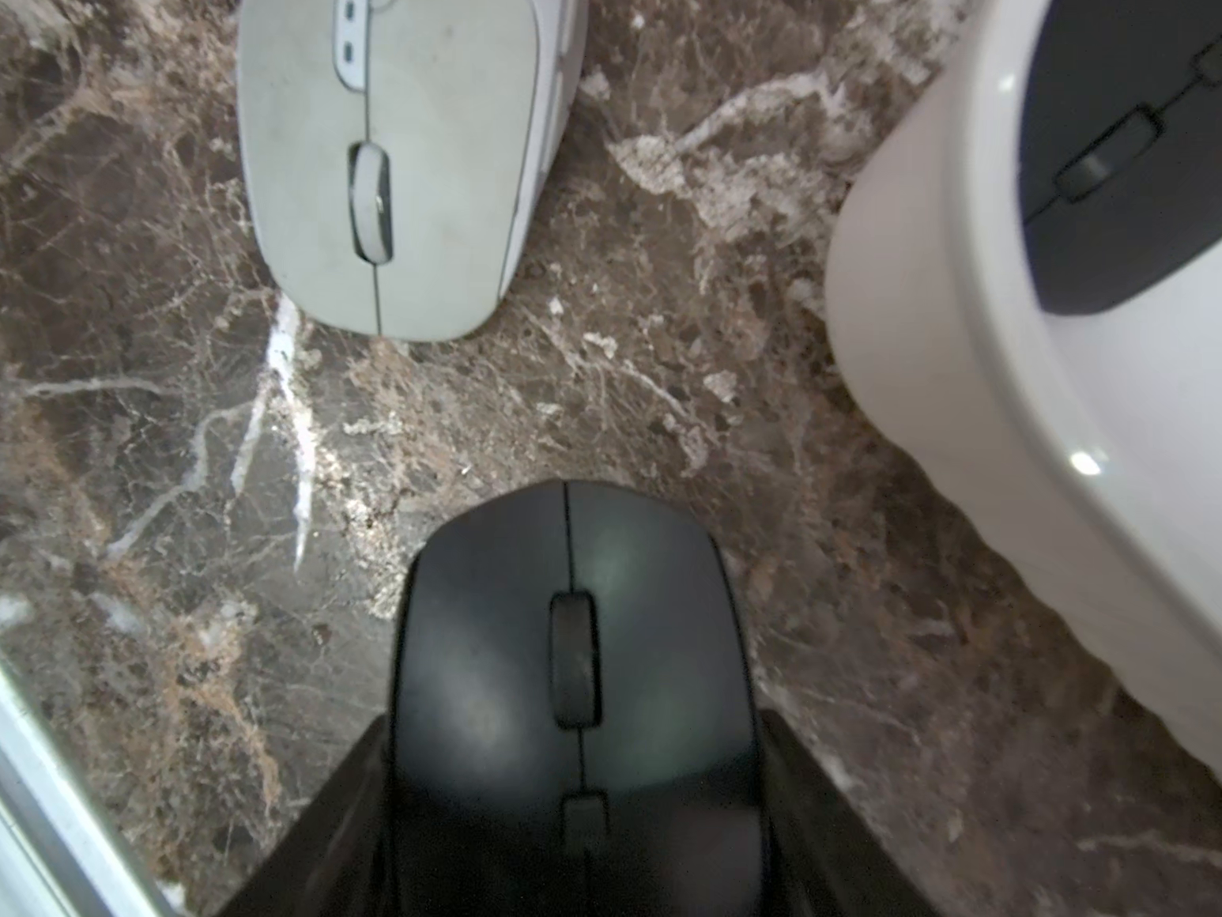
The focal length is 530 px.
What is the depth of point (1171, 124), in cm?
9.9
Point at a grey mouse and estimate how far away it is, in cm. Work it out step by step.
Pixel: (401, 149)
Opposite edges: (240, 154), (556, 154)
Size in pixels = 556 - 240 = 316 px
Physical size: about 6.2 cm
Distance = focal length * physical size / size in pixels = 530 * 6.2 / 316 = 10.4 cm
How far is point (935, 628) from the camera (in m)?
0.130
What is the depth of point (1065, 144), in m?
0.102
